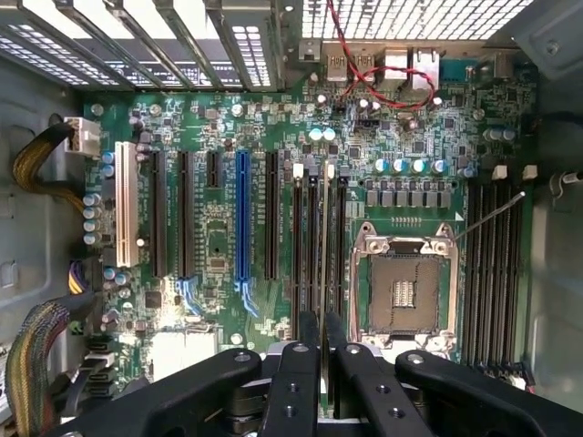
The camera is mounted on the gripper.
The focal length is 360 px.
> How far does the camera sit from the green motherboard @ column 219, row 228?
approximately 26.1 cm
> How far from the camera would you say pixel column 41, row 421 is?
approximately 19.0 cm
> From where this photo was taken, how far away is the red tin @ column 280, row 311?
red tin not found
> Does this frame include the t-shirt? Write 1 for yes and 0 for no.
0
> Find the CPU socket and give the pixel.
column 406, row 291
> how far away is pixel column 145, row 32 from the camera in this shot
approximately 16.8 cm
